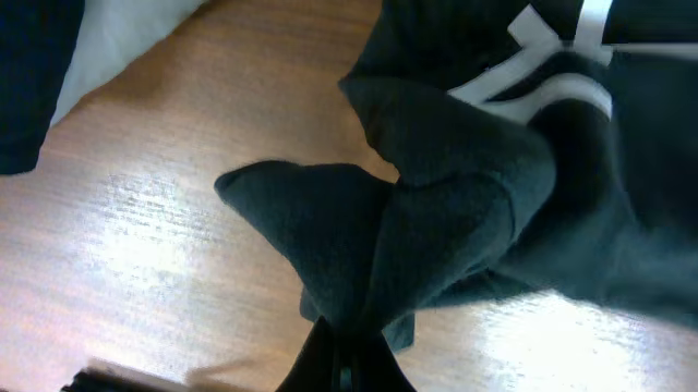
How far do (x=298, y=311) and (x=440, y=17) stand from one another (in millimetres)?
217

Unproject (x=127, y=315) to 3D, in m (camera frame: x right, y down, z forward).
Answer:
(-0.190, 0.101, 0.298)

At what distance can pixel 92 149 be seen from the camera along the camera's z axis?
0.806 feet

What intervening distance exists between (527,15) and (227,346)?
31.0cm

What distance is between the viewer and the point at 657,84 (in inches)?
6.56

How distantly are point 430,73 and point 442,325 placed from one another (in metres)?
0.17

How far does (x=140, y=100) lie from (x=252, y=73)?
3.17 inches

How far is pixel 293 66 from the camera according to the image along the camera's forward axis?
20.5cm

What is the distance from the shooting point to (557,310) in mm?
235

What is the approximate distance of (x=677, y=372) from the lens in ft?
0.78

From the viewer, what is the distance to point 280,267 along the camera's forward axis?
256mm

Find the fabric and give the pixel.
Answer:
[437, 186]

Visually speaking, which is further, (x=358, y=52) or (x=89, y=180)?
(x=89, y=180)

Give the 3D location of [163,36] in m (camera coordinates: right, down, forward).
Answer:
(-0.100, -0.085, 0.186)

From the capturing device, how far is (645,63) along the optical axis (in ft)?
0.55

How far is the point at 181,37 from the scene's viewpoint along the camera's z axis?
0.684 ft

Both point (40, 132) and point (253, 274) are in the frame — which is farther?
point (253, 274)

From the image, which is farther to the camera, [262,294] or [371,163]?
[262,294]
